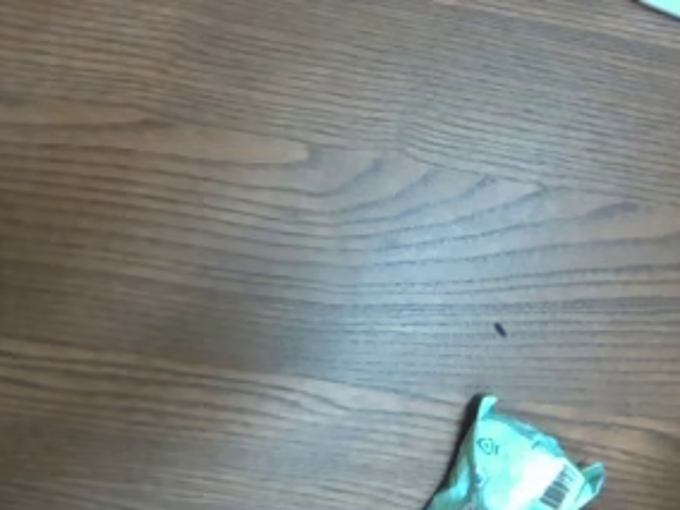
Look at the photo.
Tell me the distance from the viewpoint to the point at x=475, y=393. [m] Roughly is fine.
Answer:
approximately 0.42 m
Depth to the point at x=542, y=283, please. [m] Roughly is fine.
Answer:
approximately 0.42 m
Checking: how far is the point at x=257, y=135 from my camera right now? [m] Roughly is fine.
Answer:
approximately 0.41 m
Determine the distance from the point at x=475, y=393 to the point at x=542, y=283. [m] Roughly is fine.
Answer:
approximately 0.07 m
Based on this photo, what's the distance between the point at x=202, y=106 and the point at x=106, y=39? [m] Roughly is fine.
Answer:
approximately 0.06 m
The point at x=202, y=106 — depth? [m] Roughly is fine.
Answer:
approximately 0.41 m
How far is it from the point at x=257, y=135 over to the point at x=432, y=353? [m] Roughly is fine.
Answer:
approximately 0.15 m
